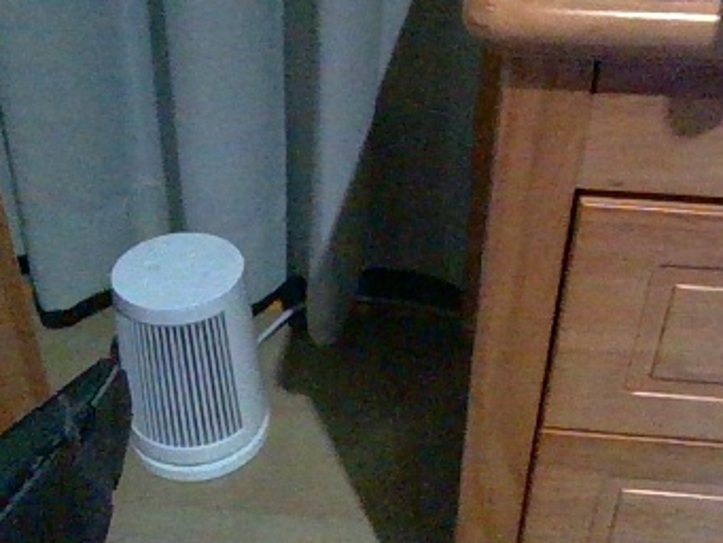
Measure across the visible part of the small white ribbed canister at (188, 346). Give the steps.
Physical size ≈ 22.4 cm
Endpoints: (173, 233), (207, 477)
Size in the image = √((207 - 173)² + (477 - 233)²) = 246 px
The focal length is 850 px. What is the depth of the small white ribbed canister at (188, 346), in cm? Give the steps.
Depth = focal length · physical size / size in the image = 850 · 22.4 / 246 = 77.4 cm
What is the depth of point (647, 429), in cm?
46.0
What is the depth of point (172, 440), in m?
0.76
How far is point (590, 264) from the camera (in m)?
0.40
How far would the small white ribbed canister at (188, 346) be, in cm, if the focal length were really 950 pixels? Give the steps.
Depth = focal length · physical size / size in the image = 950 · 22.4 / 246 = 86.5 cm
